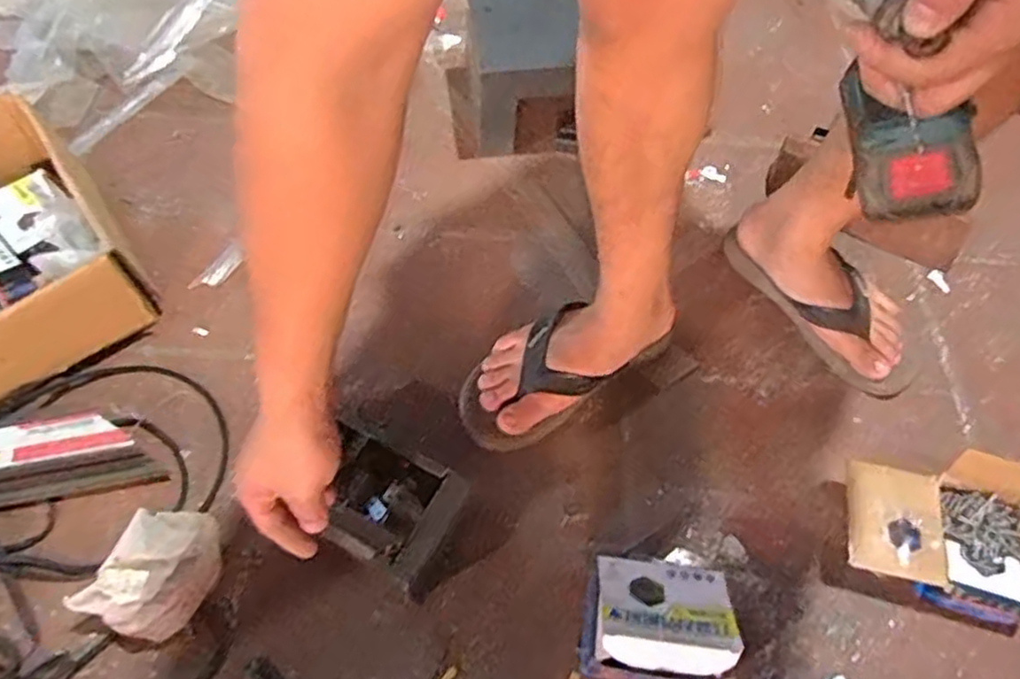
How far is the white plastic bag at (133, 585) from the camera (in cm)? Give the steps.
Opposite edges: (210, 513), (112, 632)
Real size ~ 15.1 cm
Size in pixels = sqrt((210 - 112)**2 + (632 - 513)**2) = 154 px
Focal length ~ 700 px
Depth = focal length * real size / size in pixels = 700 * 15.1 / 154 = 68.6 cm
